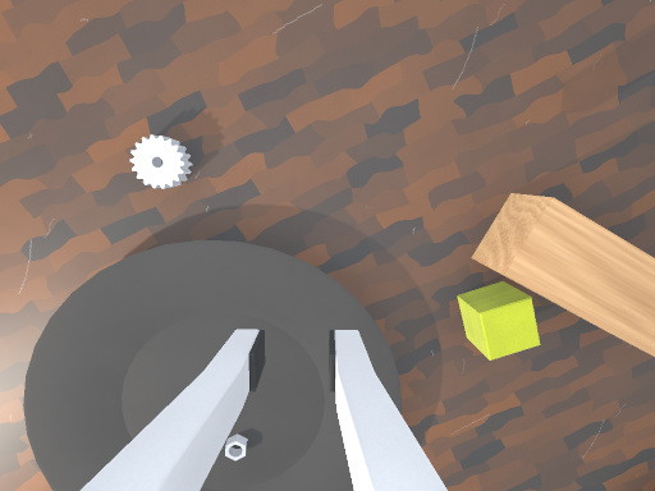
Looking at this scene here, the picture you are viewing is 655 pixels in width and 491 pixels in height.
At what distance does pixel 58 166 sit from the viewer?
198 millimetres

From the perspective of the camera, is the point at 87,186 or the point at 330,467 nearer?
the point at 87,186

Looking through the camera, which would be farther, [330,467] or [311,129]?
[330,467]

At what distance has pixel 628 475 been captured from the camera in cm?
27.1

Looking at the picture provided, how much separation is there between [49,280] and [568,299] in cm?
29.6

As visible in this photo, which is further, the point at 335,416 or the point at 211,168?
the point at 335,416

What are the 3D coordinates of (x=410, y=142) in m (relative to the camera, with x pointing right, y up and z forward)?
(0.048, 0.060, 0.209)

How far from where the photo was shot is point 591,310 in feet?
0.647

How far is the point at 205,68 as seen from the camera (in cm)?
19.3

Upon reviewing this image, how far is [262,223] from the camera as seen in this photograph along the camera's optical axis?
0.698ft

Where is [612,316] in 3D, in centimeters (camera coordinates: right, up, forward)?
(15.8, -4.0, 19.9)

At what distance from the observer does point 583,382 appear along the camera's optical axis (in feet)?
0.824

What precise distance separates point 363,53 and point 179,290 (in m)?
0.170

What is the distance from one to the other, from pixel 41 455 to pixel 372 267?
0.752ft

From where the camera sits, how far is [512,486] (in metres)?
0.265

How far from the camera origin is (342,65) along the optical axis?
7.80 inches

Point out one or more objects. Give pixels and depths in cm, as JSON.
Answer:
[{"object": "plate", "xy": [172, 338], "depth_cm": 21.9}, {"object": "gear", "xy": [152, 163], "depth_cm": 19.0}, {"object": "block", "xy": [499, 320], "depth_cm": 20.2}, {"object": "nut", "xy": [236, 452], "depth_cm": 23.5}]

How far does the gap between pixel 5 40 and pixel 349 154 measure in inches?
7.41
